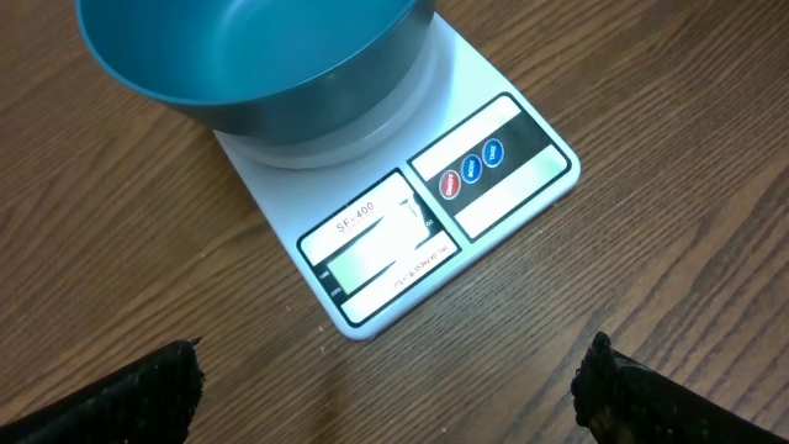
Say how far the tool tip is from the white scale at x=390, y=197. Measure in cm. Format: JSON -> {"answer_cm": 12.5}
